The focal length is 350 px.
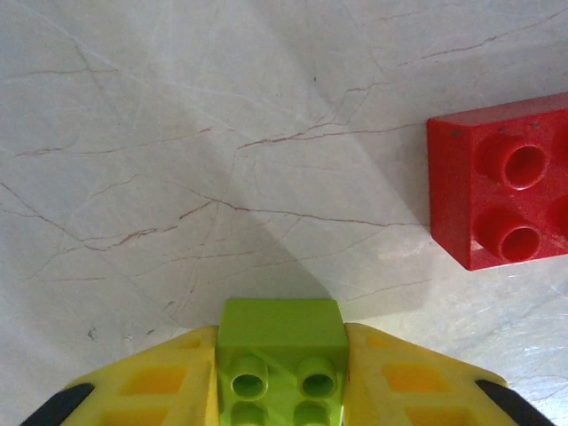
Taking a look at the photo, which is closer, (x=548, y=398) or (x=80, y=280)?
(x=80, y=280)

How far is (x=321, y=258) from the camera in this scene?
9.4 centimetres

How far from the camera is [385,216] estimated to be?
90 millimetres

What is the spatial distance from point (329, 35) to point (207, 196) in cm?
4.6

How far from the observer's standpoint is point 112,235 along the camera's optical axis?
0.294ft

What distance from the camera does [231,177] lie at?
0.085m

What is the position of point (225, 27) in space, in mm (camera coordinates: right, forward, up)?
(-11, 74, 40)

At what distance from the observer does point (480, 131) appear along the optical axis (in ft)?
0.216

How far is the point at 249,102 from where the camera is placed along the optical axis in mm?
79

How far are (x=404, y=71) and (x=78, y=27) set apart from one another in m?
0.071

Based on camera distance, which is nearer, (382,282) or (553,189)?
(553,189)

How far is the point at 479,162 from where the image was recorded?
2.65 inches

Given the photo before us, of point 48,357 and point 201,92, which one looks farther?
point 48,357

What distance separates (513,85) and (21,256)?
129 mm

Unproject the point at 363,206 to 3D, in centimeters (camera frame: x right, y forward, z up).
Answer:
(2.2, 8.9, 0.2)

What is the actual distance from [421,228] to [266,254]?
0.135 ft

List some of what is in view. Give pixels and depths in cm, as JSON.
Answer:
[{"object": "lime green lego", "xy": [282, 327], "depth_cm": 8.6}, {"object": "red lego", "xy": [501, 182], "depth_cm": 6.5}]

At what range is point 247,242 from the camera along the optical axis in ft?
0.300
